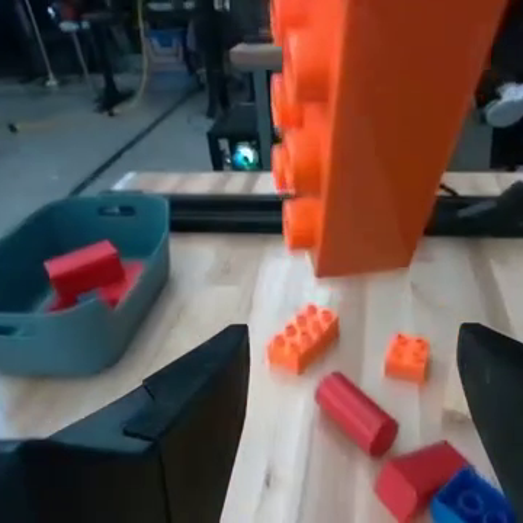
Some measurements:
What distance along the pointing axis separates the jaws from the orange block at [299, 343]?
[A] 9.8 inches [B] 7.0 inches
[A] 9.8 inches
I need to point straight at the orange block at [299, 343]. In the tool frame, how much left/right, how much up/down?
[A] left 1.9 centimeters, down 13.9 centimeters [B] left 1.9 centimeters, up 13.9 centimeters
[A] left 1.9 centimeters, down 13.9 centimeters
